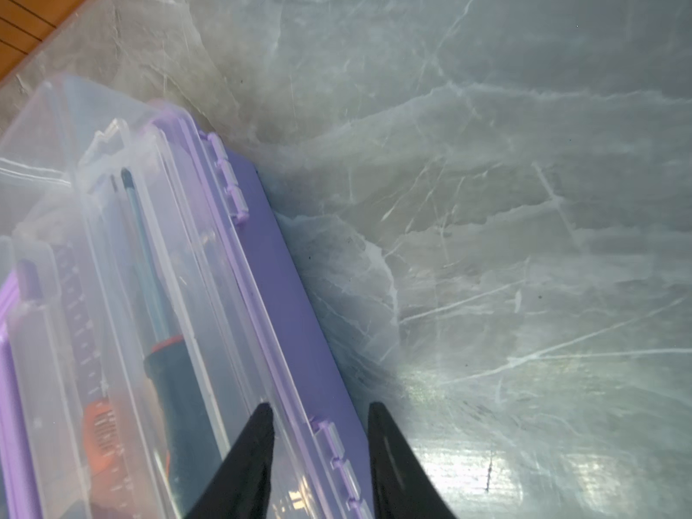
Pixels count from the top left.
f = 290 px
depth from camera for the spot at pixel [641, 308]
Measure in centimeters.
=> 15.5
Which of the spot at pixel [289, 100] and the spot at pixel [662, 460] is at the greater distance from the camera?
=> spot at pixel [289, 100]
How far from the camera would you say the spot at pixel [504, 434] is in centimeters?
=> 17.2
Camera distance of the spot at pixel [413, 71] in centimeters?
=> 18.8
